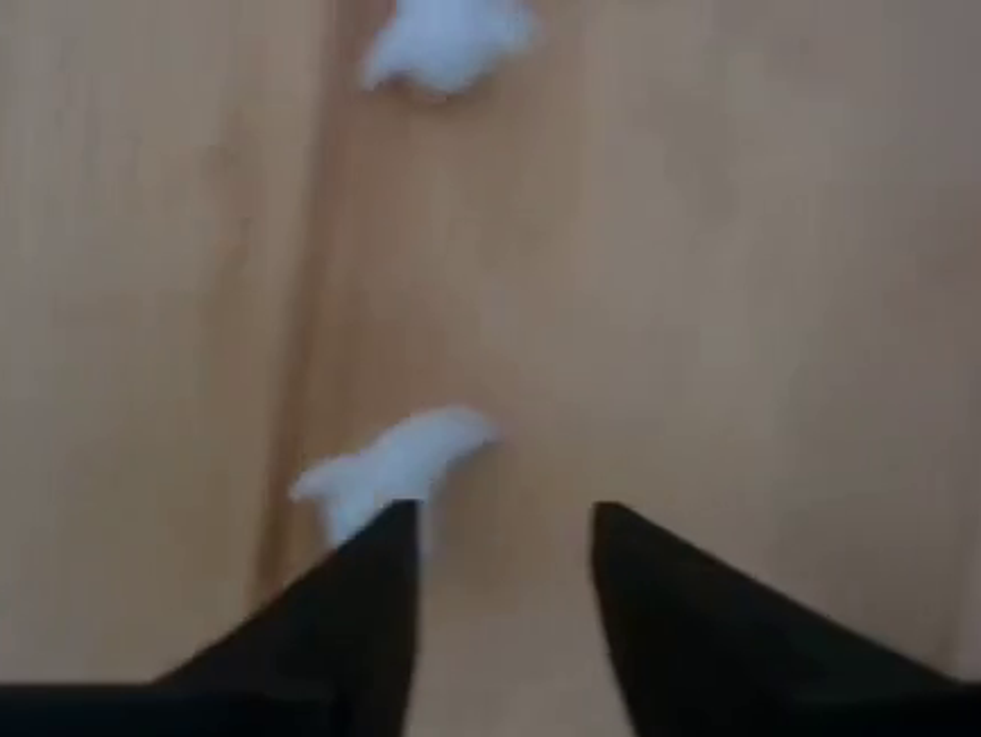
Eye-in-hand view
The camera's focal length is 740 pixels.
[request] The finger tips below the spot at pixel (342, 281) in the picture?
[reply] Yes.
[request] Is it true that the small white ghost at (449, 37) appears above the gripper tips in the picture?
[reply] Yes.
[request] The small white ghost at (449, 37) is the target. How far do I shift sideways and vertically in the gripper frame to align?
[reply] Move the gripper 0.011 metres left and 0.073 metres up.
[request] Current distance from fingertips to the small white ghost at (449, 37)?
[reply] I estimate 0.084 metres.
